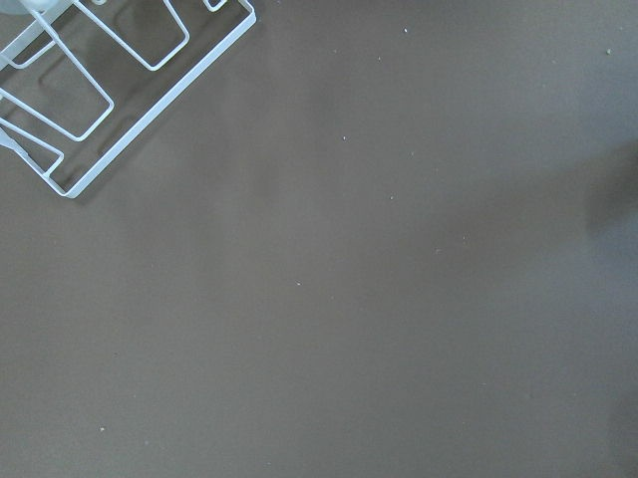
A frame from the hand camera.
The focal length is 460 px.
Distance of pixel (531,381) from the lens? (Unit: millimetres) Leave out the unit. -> 389
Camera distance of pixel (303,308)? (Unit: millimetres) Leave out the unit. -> 392
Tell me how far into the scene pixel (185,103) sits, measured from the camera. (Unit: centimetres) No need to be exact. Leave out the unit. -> 40
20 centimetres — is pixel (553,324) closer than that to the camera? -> no
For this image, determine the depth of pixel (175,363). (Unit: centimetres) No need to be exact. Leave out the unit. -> 39
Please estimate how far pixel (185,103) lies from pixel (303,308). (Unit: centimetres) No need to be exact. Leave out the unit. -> 20
